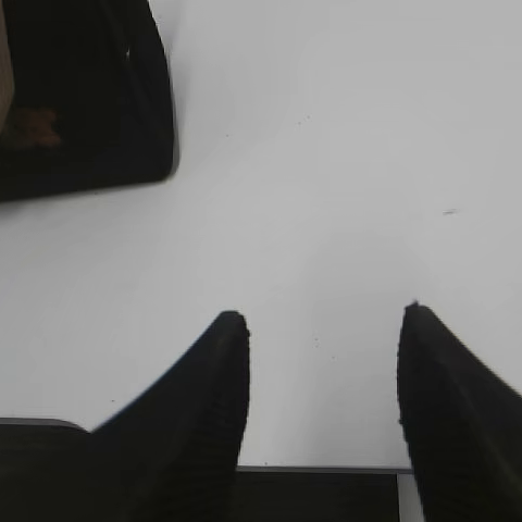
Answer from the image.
Q1. Please say distance from gripper finger tip until the bag at x=88, y=125.
A1. Around 31.1 cm.

